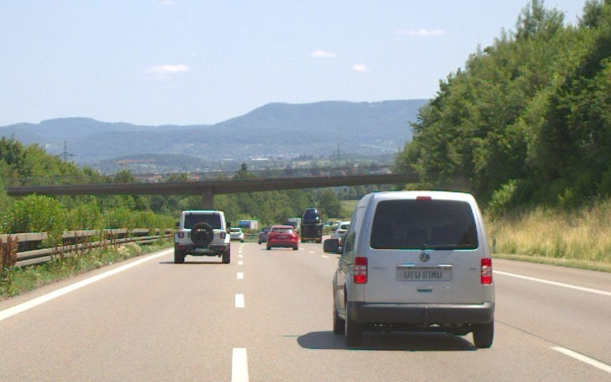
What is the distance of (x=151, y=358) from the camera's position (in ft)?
71.6

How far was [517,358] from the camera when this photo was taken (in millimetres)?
22406

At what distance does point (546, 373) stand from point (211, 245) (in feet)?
164

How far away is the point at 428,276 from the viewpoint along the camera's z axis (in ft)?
74.0

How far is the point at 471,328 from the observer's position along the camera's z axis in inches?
918

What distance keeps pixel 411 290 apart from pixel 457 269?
545 mm

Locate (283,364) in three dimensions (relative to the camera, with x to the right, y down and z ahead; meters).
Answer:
(-0.22, 1.72, 21.04)

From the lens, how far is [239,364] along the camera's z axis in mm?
20971

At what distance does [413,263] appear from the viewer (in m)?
22.8

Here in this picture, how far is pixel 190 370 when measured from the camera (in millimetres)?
20459

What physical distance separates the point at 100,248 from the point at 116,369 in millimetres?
40306

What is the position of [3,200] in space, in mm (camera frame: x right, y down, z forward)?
(-7932, 231, 55031)

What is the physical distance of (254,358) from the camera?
72.1 ft

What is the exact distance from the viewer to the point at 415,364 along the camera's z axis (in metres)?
21.3

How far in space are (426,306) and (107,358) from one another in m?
3.55

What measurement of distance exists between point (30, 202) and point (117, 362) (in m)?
32.2

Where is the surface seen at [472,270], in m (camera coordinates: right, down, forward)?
(1.79, 0.85, 22.78)

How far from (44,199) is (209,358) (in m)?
31.2
